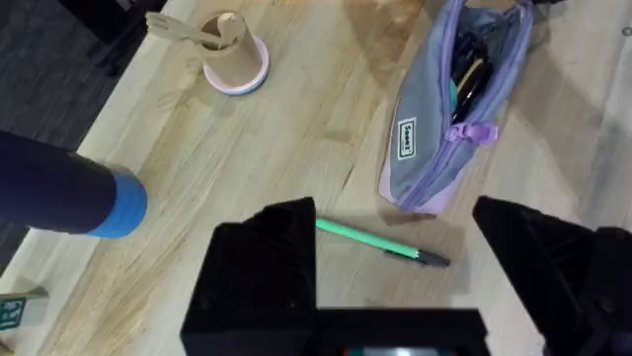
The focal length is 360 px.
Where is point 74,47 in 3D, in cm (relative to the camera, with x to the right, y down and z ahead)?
(-98.4, -55.0, 148.2)

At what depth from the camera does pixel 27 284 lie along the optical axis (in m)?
0.404

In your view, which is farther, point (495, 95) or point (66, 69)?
point (66, 69)

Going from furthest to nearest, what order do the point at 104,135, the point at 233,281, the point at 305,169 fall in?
1. the point at 104,135
2. the point at 305,169
3. the point at 233,281

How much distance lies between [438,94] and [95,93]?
1500 millimetres

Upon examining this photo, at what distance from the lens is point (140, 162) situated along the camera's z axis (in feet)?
1.398

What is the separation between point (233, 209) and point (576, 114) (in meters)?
0.390

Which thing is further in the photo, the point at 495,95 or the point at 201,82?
the point at 201,82

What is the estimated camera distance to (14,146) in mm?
265

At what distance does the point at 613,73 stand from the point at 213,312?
0.494m

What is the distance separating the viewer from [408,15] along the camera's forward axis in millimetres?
439

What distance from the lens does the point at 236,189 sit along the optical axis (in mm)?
407

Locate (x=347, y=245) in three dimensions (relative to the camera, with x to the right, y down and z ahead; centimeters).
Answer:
(3.6, 6.8, 38.1)

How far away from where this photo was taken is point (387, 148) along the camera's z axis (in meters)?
0.401

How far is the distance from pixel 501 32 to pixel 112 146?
0.448m

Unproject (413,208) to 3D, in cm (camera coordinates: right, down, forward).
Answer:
(9.5, 2.5, 34.2)

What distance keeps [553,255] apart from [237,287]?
0.104m

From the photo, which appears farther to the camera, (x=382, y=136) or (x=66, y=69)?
(x=66, y=69)

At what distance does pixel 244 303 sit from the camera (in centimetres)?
10.4

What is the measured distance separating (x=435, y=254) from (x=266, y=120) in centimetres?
23.9

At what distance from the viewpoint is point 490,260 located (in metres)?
0.365

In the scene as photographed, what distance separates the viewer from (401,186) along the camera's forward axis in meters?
0.340

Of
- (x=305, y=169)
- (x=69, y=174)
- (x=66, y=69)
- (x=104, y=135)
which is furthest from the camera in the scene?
(x=66, y=69)
